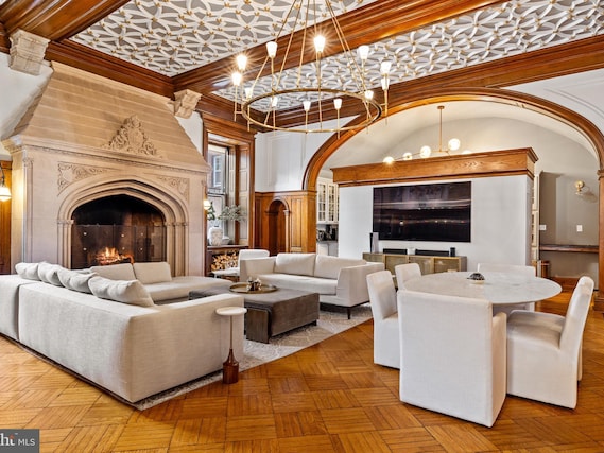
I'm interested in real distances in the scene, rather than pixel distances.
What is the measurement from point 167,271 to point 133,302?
2778mm

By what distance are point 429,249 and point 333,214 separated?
12.5 ft

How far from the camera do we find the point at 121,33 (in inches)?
201

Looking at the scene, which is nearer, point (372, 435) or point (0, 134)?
point (372, 435)

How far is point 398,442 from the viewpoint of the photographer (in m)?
2.15

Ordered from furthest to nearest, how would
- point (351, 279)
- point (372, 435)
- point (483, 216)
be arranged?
point (483, 216), point (351, 279), point (372, 435)

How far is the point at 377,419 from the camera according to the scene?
241 cm

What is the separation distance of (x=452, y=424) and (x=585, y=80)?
538cm

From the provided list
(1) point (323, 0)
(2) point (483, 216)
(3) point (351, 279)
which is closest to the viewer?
(1) point (323, 0)

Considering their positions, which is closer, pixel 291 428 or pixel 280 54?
pixel 291 428

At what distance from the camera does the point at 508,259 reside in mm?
6121

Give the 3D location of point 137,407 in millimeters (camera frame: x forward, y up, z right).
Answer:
(2516, -1168, -1058)

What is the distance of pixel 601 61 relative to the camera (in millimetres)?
5172

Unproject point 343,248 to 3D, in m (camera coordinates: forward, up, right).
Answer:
(8.04, -0.46, 0.86)

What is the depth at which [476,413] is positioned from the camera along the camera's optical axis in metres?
2.31

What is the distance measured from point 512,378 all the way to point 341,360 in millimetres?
1354

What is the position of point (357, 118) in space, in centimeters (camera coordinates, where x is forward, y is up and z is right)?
(750, 209, 107)

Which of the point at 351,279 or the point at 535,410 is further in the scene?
the point at 351,279

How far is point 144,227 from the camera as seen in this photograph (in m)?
6.57

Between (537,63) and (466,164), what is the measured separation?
1.72m

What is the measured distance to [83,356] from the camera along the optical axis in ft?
9.25

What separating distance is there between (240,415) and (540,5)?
513cm

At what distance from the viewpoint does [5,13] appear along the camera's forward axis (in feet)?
15.1
